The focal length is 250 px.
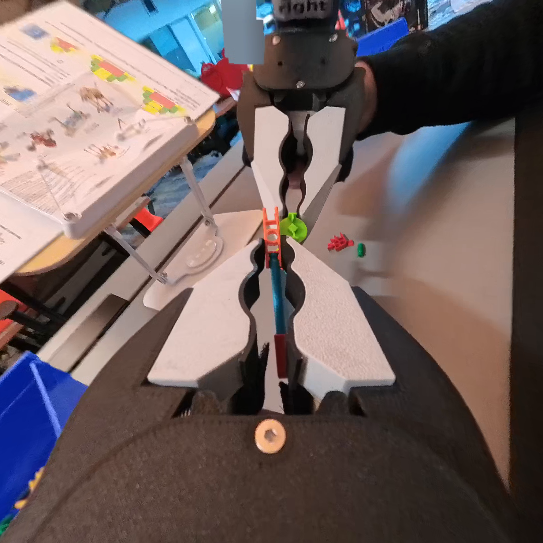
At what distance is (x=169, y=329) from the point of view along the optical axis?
0.078 m

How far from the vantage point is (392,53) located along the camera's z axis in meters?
0.231

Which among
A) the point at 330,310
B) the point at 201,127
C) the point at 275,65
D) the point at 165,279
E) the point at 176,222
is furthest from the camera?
the point at 176,222

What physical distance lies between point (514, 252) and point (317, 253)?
0.179m

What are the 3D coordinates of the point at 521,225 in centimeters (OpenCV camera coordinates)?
(21.0, -3.9, 20.5)

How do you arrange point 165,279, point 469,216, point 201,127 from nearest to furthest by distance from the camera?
point 469,216 → point 201,127 → point 165,279

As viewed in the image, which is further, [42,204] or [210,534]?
[42,204]

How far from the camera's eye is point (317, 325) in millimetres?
79

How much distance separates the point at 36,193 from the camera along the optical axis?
0.841 feet

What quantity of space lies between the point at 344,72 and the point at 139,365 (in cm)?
20.6

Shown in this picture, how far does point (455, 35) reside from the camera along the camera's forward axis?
232 millimetres

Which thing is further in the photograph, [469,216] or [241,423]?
[469,216]

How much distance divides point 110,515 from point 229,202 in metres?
0.530

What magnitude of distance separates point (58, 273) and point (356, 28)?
87.95 inches

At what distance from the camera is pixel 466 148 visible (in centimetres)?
30.1

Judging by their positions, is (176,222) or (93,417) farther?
(176,222)

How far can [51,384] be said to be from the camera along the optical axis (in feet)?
0.759

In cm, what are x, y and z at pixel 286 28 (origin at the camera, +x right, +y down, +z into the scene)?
(1.1, -17.6, 17.3)

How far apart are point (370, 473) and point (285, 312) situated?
0.312 feet

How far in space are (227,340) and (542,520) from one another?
16.9 cm

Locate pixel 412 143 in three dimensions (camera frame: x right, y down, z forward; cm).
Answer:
(21.0, -19.1, 36.0)

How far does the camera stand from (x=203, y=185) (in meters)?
0.683

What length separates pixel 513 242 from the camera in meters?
0.205
